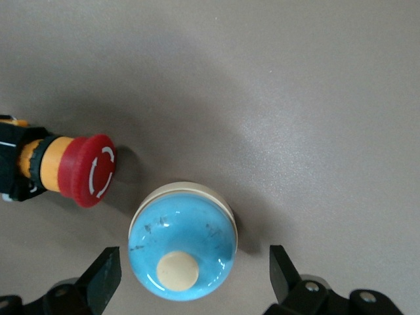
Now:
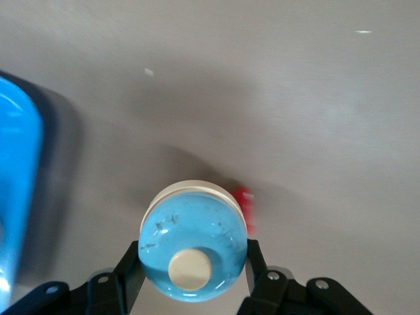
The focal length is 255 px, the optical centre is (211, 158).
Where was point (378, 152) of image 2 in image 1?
[304, 154]
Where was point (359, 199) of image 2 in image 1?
[264, 210]
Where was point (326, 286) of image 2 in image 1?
on the gripper
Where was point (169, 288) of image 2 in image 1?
moved
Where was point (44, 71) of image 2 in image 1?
out of view
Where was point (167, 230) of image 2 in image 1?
moved
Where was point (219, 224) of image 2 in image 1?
moved
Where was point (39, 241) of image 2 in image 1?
out of view
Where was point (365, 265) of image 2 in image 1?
[245, 301]
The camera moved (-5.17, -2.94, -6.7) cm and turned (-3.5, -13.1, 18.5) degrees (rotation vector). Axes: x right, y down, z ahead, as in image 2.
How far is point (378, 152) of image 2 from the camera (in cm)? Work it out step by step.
Match in image 1: (304, 154)
Lens distortion: small
With the camera's turn undone = (304, 154) rotated by (3.5, 13.1, -18.5) degrees = (367, 94)
Disparity in y = 94 − 152 = -58 px
Pixels from centre = 94 − 158 = -64 px
Depth = (focal length × move down − pixels from centre × move ahead) / disparity = (255 × (-2.94) − (-64) × (-6.7)) / (-58) = (-749.7 − 428.8) / (-58) = -1178.5 / (-58) = 20.3 cm
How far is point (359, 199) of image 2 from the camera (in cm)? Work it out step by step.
Match in image 1: (264, 210)
Lens distortion: small
With the camera's turn undone = (264, 210) rotated by (3.5, 13.1, -18.5) degrees = (340, 167)
Disparity in y = 167 − 199 = -32 px
Pixels from centre = 167 − 158 = 9 px
Depth = (focal length × move down − pixels from centre × move ahead) / disparity = (255 × (-2.94) − 9 × (-6.7)) / (-32) = (-749.7 − (-60.3)) / (-32) = -689.4 / (-32) = 21.5 cm
